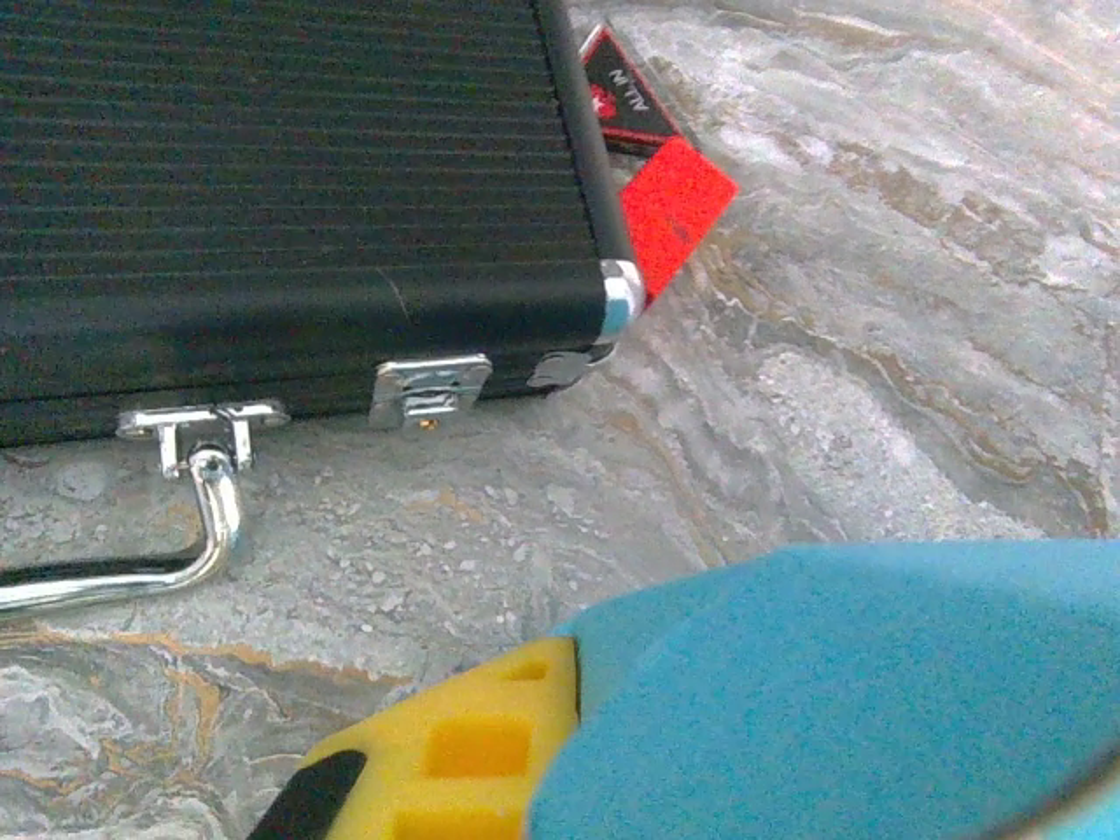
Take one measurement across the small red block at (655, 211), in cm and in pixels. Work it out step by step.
True size ≈ 2.9 cm
Edge pixels: (625, 186), (696, 245)
Size in the image = √((696 - 625)² + (245 - 186)²) = 92 px
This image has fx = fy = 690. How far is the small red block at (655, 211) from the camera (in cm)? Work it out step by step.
Depth = focal length × true size / size in the image = 690 × 2.9 / 92 = 21.8 cm
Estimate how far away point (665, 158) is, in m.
0.226
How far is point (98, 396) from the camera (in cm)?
13.7
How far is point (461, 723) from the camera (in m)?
0.070
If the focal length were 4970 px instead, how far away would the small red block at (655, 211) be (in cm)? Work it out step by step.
Depth = focal length × true size / size in the image = 4970 × 2.9 / 92 = 156.7 cm
